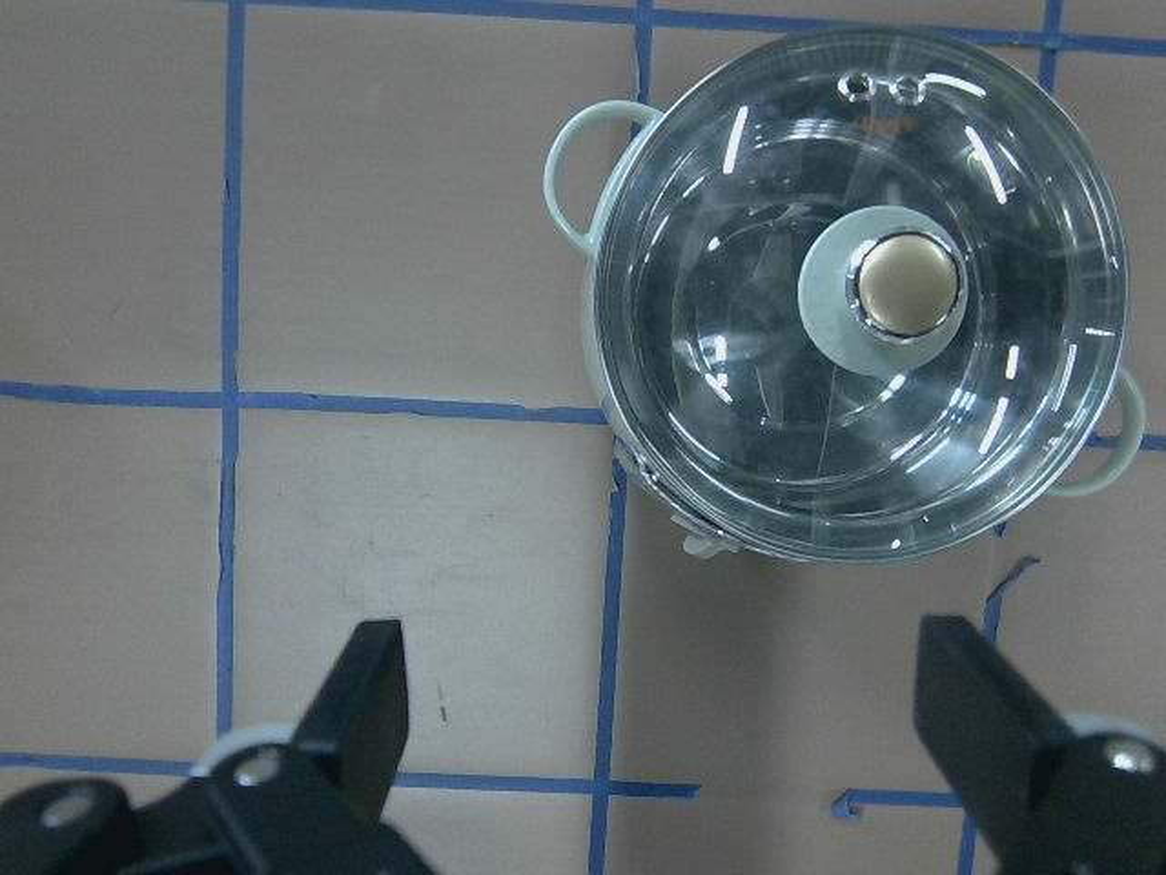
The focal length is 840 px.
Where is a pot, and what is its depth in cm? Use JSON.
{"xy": [857, 292], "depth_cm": 32.2}
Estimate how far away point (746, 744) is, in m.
0.519
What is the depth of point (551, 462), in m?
0.512
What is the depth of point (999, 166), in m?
0.368
